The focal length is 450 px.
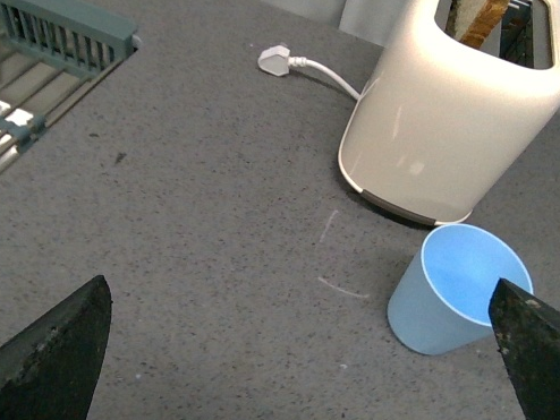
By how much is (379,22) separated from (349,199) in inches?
12.02

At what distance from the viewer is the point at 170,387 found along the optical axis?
294 mm

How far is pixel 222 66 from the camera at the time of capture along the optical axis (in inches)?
20.72

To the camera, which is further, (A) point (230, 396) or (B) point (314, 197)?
(B) point (314, 197)

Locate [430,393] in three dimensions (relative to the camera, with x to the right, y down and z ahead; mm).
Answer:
(109, 134, 333)

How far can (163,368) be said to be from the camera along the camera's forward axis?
11.84 inches

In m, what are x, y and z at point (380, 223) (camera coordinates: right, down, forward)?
(0.092, 0.013, 0.422)

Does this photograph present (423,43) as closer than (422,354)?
Yes

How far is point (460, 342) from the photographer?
0.31 meters

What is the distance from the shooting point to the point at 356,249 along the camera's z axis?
0.40 metres

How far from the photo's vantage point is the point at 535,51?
0.35 m

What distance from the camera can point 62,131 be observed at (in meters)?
0.41

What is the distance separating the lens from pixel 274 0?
2.116ft

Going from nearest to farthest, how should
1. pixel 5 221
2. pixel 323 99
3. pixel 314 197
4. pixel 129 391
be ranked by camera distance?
1. pixel 129 391
2. pixel 5 221
3. pixel 314 197
4. pixel 323 99

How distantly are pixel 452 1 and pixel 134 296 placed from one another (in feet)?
1.18

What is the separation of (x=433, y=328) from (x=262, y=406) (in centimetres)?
12.6

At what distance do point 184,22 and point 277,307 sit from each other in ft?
1.33

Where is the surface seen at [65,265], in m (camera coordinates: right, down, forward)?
(-0.161, 0.042, 0.330)

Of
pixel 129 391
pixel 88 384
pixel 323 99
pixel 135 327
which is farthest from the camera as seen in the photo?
pixel 323 99

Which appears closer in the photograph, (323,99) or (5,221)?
(5,221)

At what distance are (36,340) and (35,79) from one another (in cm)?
54.4

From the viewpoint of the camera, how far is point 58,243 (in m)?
0.34

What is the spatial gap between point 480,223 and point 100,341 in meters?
0.43
